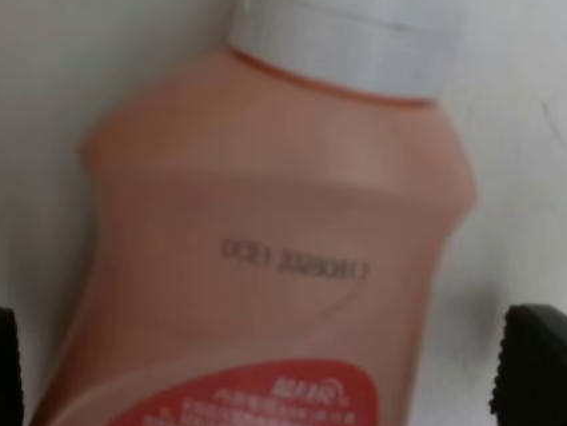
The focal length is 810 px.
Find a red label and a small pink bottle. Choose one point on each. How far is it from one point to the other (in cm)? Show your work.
Red label: at (278, 406), depth ~ 9.3 cm
Small pink bottle: at (284, 186), depth ~ 8.6 cm
Gap across the image ~ 2.5 cm
Depth gap = 9.3 - 8.6 = 0.7 cm
Straight-line distance = sqrt(gap across the image**2 + depth gap**2) = sqrt(2.5**2 + 0.7**2) = 2.6 cm
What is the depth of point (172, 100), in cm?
9.1
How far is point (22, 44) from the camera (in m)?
0.113
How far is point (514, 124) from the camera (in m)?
0.115
